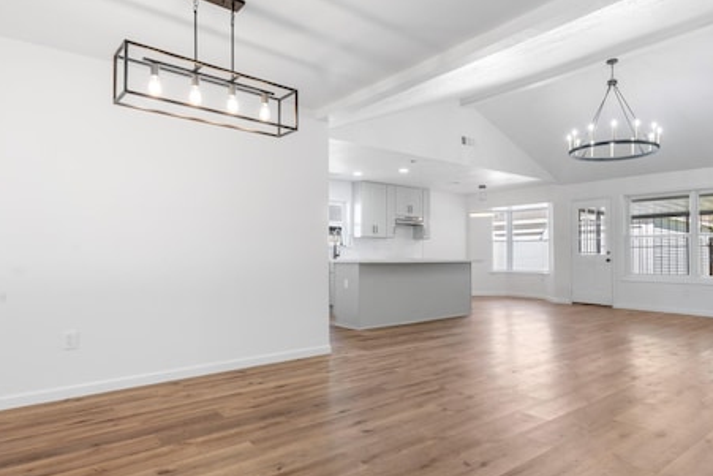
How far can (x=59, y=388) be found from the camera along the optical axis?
11.5ft

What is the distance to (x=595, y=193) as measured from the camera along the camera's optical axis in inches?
321

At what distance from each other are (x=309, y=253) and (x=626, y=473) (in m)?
3.30

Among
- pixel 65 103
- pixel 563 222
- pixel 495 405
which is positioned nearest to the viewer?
pixel 495 405

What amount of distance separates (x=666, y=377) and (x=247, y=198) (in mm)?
3942

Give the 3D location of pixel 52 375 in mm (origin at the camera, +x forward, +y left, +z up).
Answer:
(3512, 2124, -979)

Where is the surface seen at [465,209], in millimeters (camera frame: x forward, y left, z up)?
(10525, -2627, 675)

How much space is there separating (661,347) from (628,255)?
3697 millimetres

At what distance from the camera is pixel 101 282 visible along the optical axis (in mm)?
3684

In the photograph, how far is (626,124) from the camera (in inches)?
249

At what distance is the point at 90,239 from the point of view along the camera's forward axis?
366 centimetres

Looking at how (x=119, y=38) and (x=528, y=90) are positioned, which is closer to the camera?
(x=119, y=38)

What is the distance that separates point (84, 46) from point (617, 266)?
821 centimetres

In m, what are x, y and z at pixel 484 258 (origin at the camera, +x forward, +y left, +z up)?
(10.13, -2.98, -0.47)

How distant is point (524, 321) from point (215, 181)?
15.2 feet

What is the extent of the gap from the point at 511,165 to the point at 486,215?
251cm

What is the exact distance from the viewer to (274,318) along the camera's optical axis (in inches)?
175

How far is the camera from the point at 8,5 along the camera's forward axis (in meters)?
2.99

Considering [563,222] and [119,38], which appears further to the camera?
[563,222]

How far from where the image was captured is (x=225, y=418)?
118 inches

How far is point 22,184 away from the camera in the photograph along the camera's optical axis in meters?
3.47

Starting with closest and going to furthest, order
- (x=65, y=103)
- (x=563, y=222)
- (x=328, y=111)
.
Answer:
(x=65, y=103), (x=328, y=111), (x=563, y=222)
